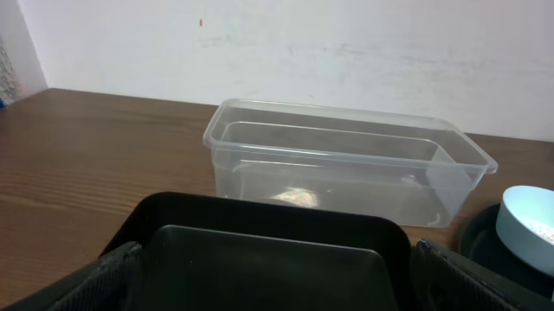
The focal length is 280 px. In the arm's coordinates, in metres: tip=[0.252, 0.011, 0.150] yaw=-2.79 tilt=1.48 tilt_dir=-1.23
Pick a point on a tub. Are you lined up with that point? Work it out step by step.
Tub: pixel (347, 164)
Spot straight below the gripper: below the image
Offset right in the image ≈ 0.079 m
Offset up in the image ≈ 0.182 m
Image right, in the arm's axes = (cos(yaw), sin(yaw)) = (cos(-2.79), sin(-2.79)) = (-0.939, -0.344)
Image up, in the arm's axes = (-sin(yaw), cos(yaw)) = (0.344, -0.939)
Move = offset right × image right + offset up × image up = 0.079 × (-0.939, -0.344) + 0.182 × (0.344, -0.939) = (-0.012, -0.198) m
Target = tip + move = (0.252, 0.011) + (-0.012, -0.198) = (0.240, -0.187) m
Distance to move = √((-0.012)² + (-0.198)²) = 0.198 m
Lined up (within 0.02 m)? 0.198 ≥ 0.02, so no
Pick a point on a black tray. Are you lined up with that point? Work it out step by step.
Black tray: pixel (259, 258)
Spot straight below the gripper: below the image
Offset right in the image ≈ -0.002 m
Offset up in the image ≈ 0.124 m
Image right, in the arm's axes = (cos(yaw), sin(yaw)) = (cos(-2.79), sin(-2.79)) = (-0.939, -0.344)
Image up, in the arm's axes = (-sin(yaw), cos(yaw)) = (0.344, -0.939)
Move = offset right × image right + offset up × image up = -0.002 × (-0.939, -0.344) + 0.124 × (0.344, -0.939) = (0.045, -0.116) m
Target = tip + move = (0.252, 0.011) + (0.045, -0.116) = (0.297, -0.105) m
Distance to move = √(0.045² + (-0.116)²) = 0.124 m
Lined up (within 0.02 m)? 0.124 ≥ 0.02, so no
